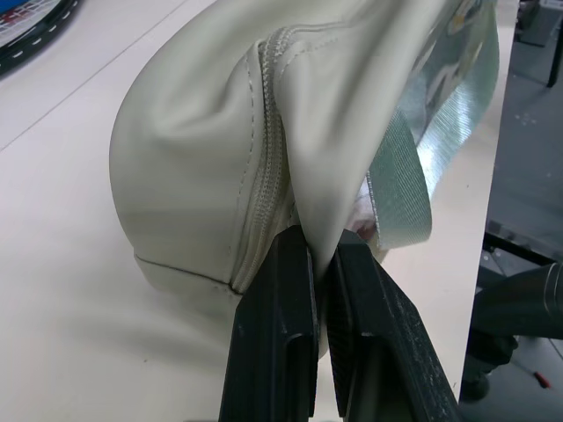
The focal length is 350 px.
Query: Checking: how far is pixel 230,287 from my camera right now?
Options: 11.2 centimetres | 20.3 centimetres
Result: 11.2 centimetres
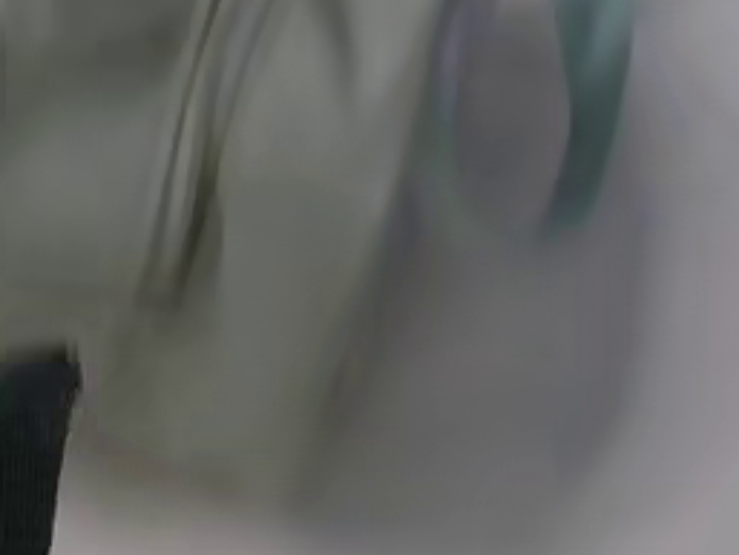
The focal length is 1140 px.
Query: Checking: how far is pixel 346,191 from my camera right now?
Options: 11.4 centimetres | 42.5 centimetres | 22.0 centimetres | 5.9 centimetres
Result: 22.0 centimetres
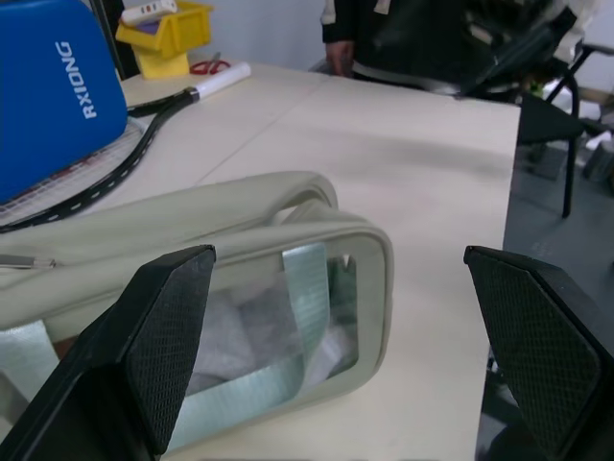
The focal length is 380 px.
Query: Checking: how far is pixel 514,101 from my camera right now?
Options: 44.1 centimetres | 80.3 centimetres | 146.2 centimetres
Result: 80.3 centimetres
